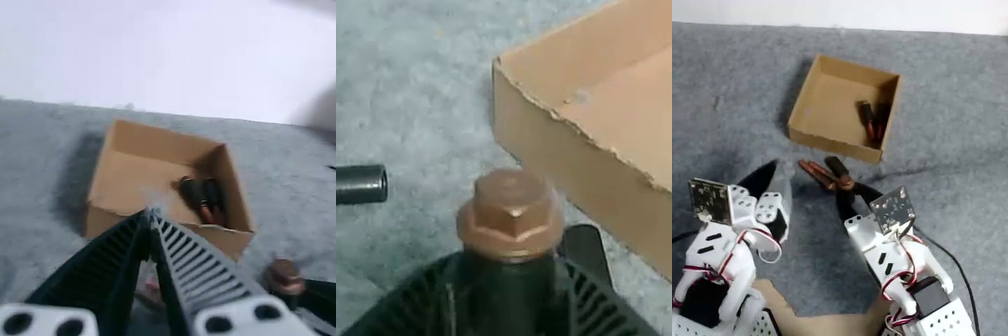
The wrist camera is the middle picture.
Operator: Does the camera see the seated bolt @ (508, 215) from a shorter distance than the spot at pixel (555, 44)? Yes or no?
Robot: yes
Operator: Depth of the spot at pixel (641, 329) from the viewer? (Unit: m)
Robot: 0.10 m
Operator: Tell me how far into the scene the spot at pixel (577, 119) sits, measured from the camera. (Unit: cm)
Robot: 33 cm
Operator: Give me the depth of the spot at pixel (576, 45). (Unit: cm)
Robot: 32 cm
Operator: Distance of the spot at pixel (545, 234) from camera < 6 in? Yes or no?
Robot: yes
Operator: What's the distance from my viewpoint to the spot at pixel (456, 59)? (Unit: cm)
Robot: 39 cm
